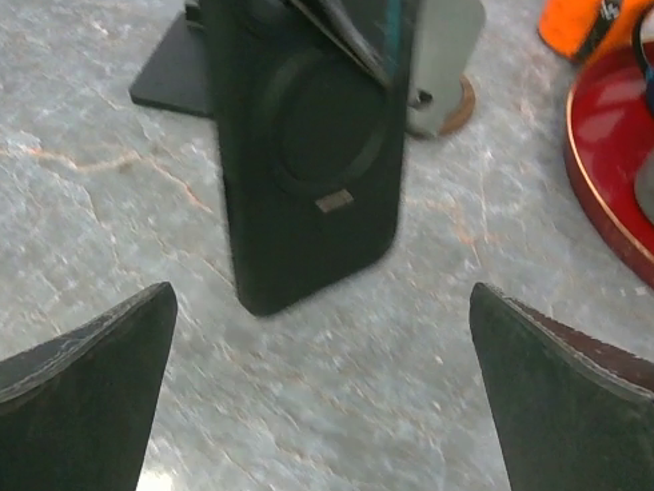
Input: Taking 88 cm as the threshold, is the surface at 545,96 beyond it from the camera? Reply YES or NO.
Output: NO
